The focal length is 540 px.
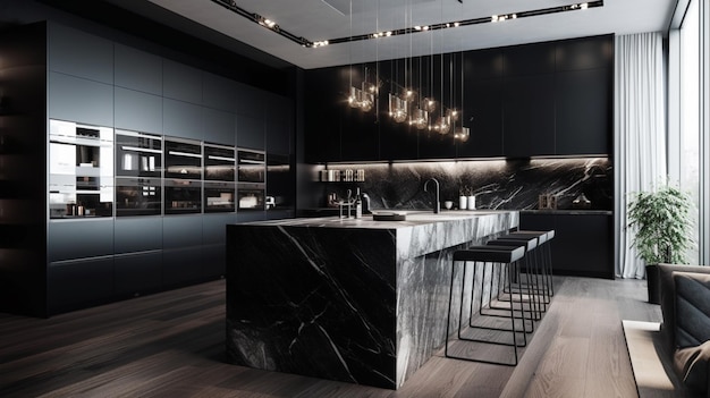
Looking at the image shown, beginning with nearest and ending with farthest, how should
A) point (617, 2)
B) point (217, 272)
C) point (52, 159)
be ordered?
point (52, 159) → point (617, 2) → point (217, 272)

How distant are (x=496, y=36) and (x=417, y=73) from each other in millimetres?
1381

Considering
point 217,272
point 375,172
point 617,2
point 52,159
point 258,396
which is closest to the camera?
point 258,396

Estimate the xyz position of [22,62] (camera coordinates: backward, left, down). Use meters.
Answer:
(-4.95, 3.04, -1.24)

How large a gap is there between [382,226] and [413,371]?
923 millimetres

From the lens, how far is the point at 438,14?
627 centimetres

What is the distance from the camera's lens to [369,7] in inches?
237

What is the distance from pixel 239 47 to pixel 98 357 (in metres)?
5.10

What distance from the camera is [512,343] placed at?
401 cm

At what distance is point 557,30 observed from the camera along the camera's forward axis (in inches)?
269

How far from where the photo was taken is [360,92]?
4.74 m

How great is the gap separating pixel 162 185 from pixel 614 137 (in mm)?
5578

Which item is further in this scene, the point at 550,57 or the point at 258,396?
the point at 550,57

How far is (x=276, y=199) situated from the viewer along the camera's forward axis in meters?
8.27

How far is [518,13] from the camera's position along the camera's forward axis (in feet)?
20.5

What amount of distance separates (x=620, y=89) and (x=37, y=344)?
23.3 feet

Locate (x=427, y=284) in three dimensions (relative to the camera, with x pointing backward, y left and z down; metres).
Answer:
(-3.70, -0.49, 0.58)

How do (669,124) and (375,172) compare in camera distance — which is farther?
(375,172)

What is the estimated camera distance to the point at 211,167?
6.80m

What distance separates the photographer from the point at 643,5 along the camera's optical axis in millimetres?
5977

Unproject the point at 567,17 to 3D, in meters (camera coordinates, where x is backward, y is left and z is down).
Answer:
(-6.36, -2.49, -2.13)

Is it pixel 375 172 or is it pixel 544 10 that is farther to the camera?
pixel 375 172

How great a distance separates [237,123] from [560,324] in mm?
4798
